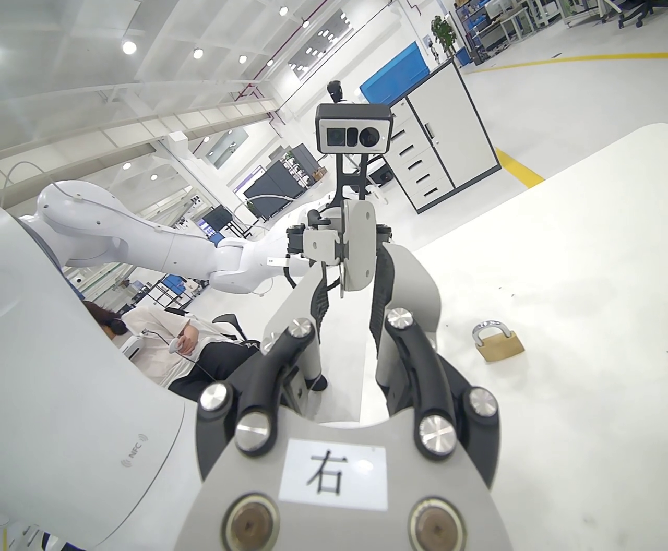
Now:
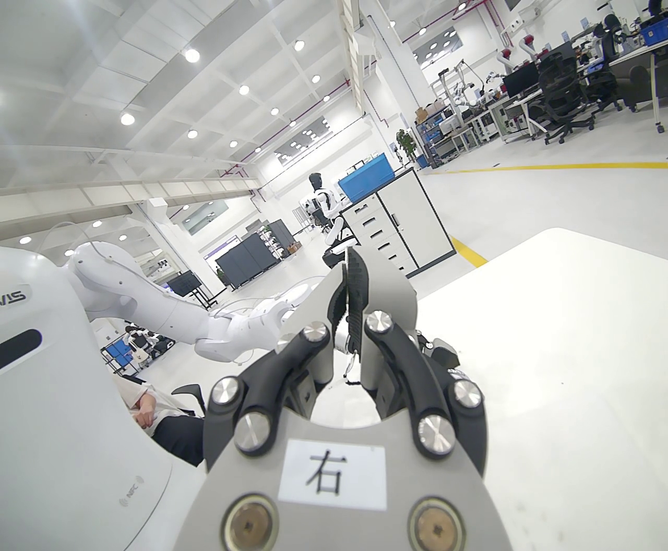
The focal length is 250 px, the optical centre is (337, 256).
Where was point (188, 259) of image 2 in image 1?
[218, 193]
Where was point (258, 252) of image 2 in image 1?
[283, 181]
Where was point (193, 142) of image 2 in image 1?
[200, 63]
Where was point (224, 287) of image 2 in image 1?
[256, 219]
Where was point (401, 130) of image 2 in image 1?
[436, 17]
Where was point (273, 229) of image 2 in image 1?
[295, 156]
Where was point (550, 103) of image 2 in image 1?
out of view
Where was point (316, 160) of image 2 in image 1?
[336, 68]
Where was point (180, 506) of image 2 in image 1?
[190, 456]
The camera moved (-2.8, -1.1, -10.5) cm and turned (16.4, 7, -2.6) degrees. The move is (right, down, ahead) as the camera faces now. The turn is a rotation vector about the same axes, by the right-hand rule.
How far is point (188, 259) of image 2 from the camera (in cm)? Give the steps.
Match in image 1: (218, 193)
Lens distortion: small
Without the rotation = (218, 193) rotated by (-16.4, -7, 2.6) degrees = (184, 258)
Shift in x = 184 - 188 = -4 px, too small to triangulate
Estimated depth ≈ 547.7 cm
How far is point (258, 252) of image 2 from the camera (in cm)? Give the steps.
Match in image 1: (283, 181)
Lens distortion: small
Without the rotation = (283, 181) rotated by (-16.4, -7, 2.6) degrees = (255, 251)
Shift in x = 255 - 258 = -3 px, too small to triangulate
Estimated depth ≈ 552.3 cm
